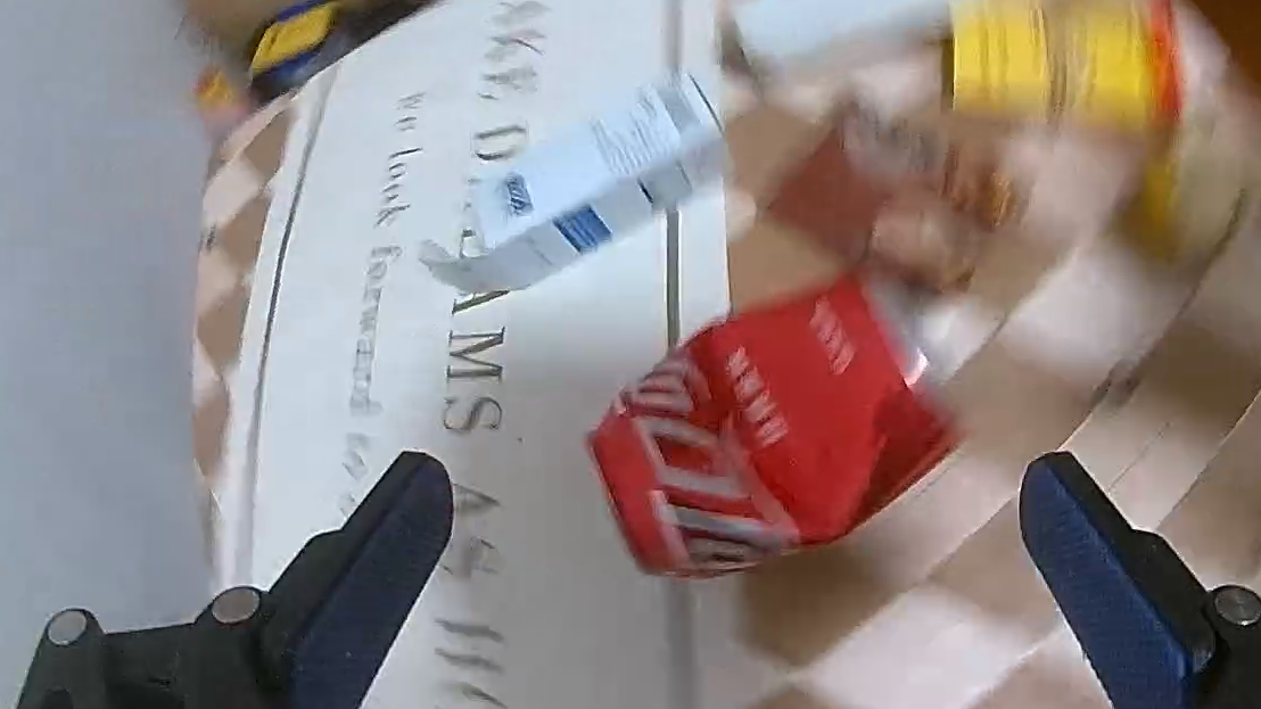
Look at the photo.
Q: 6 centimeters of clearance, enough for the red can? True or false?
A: False.
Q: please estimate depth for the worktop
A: Roughly 18.9 centimeters.
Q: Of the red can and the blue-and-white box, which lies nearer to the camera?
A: The red can.
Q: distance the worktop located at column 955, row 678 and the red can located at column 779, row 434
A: Roughly 10.8 centimeters.
